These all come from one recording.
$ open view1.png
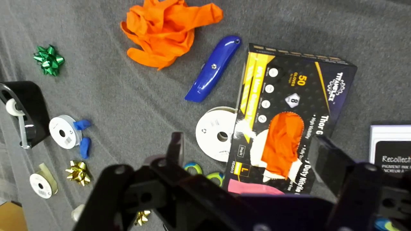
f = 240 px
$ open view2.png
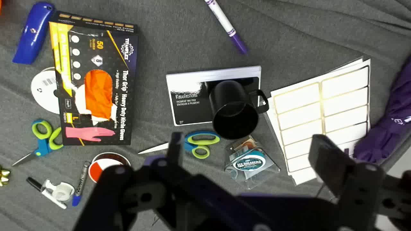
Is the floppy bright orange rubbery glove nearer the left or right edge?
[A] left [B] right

[A] left

